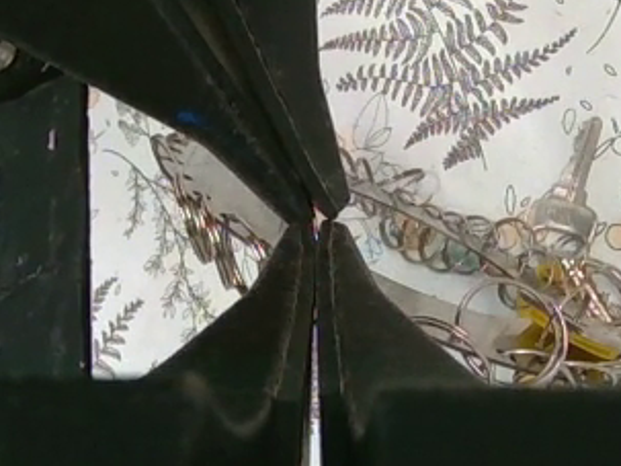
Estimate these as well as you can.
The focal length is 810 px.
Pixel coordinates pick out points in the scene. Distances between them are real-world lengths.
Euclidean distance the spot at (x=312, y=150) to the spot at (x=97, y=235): 10.4 inches
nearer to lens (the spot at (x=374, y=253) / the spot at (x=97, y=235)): the spot at (x=374, y=253)
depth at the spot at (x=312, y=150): 5.2 inches
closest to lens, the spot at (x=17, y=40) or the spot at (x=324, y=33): the spot at (x=17, y=40)
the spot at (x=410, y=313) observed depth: 11.6 inches
